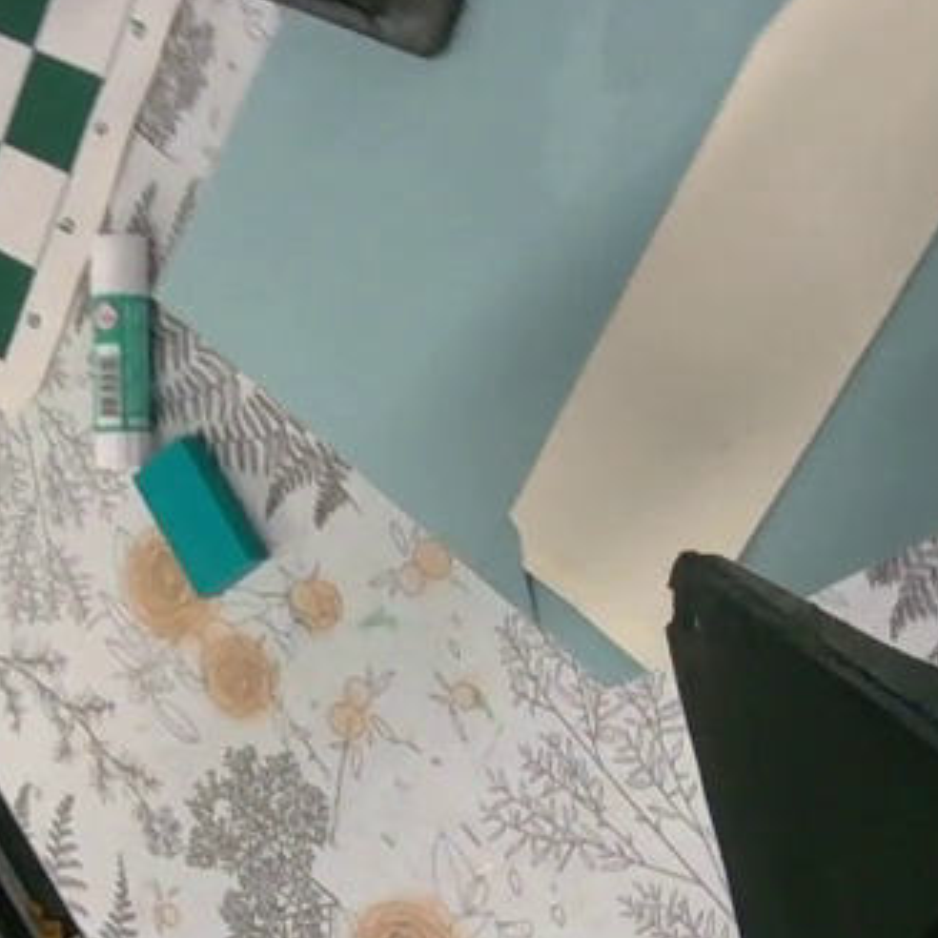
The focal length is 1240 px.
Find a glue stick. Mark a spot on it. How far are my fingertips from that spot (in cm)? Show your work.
Where the fingertips would meet: pixel (316, 587), depth ≈ 14.9 cm
Glue stick: pixel (121, 250), depth ≈ 43.0 cm
Ahead = object depth − fingertip depth = 43.0 − 14.9 = 28.1 cm
Right of the fingertips ≈ -6.9 cm
Down from the fingertips ≈ -8.2 cm
Distance = √(ahead² + right² + down²) = √(28.1² + (-6.9)² + (-8.2)²) = 30.1 cm
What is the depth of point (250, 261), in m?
0.258
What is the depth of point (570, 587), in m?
0.233
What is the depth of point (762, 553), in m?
0.214
